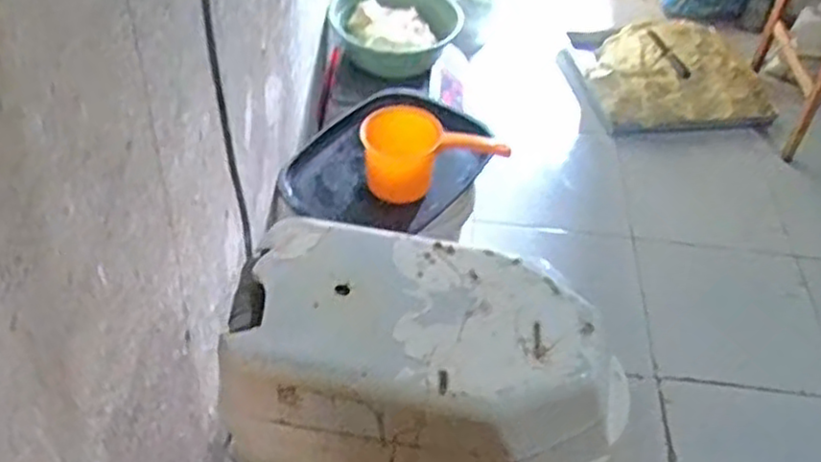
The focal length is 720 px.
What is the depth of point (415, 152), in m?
1.19
